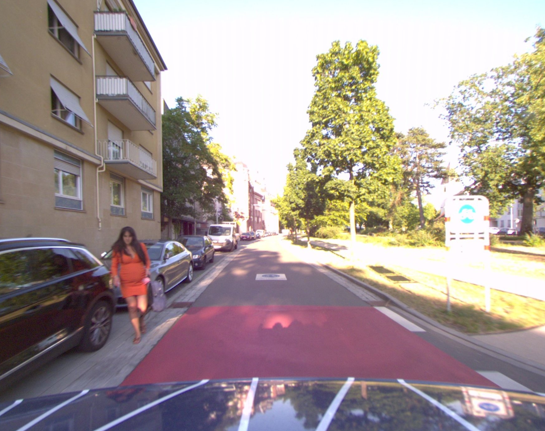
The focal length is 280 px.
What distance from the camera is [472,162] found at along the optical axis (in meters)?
35.3

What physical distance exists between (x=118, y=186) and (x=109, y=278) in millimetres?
13036

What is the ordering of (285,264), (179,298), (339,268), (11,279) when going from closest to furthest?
(11,279)
(179,298)
(339,268)
(285,264)

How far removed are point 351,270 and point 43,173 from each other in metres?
11.3

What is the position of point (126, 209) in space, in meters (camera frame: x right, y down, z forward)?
(-8.11, -0.29, 15.16)

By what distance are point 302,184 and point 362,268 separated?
467 inches

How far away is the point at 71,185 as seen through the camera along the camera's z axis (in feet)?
36.7

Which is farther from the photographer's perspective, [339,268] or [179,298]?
[339,268]

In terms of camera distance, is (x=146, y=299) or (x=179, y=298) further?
(x=179, y=298)

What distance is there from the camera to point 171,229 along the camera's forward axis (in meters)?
24.1

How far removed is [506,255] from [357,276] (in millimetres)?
8520

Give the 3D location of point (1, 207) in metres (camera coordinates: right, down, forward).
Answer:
(-7.50, -0.21, 7.37)

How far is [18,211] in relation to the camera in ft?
26.1

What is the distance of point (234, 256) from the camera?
60.4 ft

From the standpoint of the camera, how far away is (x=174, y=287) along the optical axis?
24.6 feet

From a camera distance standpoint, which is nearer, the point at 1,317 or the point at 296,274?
the point at 1,317

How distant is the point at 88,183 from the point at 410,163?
55.3 metres

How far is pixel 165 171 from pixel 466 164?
38.3m

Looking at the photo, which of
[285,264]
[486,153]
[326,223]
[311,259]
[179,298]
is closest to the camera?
[179,298]

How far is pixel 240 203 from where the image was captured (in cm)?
7418

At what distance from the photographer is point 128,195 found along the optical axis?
15421mm

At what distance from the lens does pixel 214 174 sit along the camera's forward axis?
83.5 ft

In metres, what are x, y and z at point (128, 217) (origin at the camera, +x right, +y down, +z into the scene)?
(-8.12, 0.12, 15.32)
